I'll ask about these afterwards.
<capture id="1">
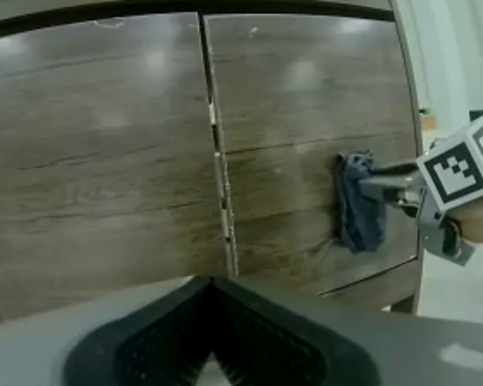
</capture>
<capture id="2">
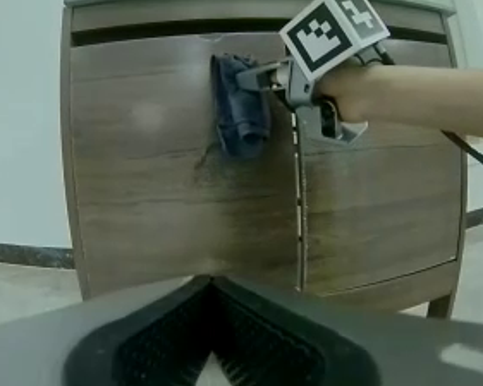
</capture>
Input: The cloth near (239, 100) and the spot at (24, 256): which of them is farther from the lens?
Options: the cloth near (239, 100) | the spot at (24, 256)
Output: the spot at (24, 256)
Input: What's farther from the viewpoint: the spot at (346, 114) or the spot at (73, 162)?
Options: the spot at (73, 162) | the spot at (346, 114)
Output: the spot at (73, 162)
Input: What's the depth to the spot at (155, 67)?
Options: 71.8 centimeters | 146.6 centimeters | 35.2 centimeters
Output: 35.2 centimeters
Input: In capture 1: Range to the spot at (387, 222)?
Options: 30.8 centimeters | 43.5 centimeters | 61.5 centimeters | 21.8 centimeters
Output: 43.5 centimeters
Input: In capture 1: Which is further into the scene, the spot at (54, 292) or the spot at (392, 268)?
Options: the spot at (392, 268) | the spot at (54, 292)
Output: the spot at (392, 268)
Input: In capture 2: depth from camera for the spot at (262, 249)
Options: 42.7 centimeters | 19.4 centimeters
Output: 42.7 centimeters
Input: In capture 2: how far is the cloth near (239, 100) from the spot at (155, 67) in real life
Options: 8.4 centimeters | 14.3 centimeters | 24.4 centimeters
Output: 14.3 centimeters
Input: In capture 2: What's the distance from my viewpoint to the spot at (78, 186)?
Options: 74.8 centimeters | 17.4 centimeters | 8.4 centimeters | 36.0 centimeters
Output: 36.0 centimeters
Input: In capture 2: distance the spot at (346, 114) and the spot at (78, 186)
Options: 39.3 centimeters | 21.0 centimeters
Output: 39.3 centimeters
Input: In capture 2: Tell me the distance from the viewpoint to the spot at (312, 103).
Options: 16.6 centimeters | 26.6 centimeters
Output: 26.6 centimeters
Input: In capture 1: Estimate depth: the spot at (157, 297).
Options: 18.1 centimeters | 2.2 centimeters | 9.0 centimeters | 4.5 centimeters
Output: 9.0 centimeters
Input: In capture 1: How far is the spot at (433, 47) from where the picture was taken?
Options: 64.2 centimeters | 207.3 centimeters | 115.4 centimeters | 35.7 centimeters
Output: 115.4 centimeters
